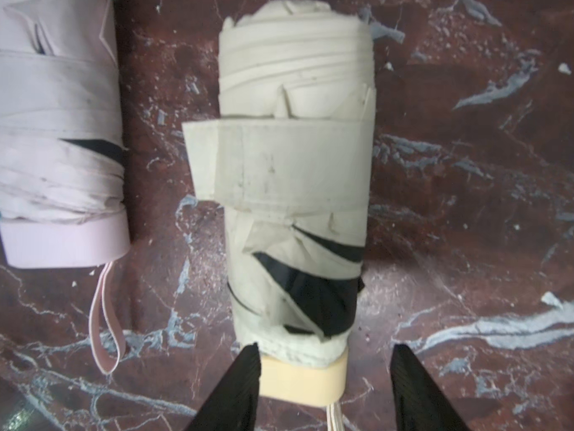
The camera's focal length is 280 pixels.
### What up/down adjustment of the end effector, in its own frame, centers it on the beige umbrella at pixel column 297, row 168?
up: 2.1 in

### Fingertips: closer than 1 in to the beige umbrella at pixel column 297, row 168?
no

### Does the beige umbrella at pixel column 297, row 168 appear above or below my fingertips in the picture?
above

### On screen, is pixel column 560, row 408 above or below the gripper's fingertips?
below

